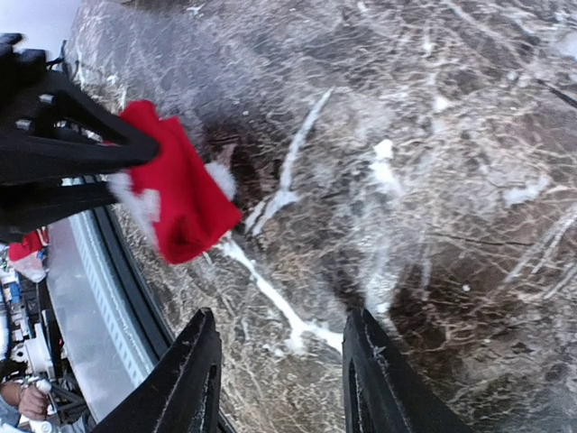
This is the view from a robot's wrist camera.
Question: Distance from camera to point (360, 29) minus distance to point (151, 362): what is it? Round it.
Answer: -0.12 m

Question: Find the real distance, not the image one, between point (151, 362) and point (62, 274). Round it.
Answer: 0.33 m

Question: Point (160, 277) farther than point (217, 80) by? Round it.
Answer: 0.05 m

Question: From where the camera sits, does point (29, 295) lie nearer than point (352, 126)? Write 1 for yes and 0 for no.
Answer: 0

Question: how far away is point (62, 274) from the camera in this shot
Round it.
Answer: 0.43 m

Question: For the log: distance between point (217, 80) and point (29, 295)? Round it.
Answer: 3.31 m

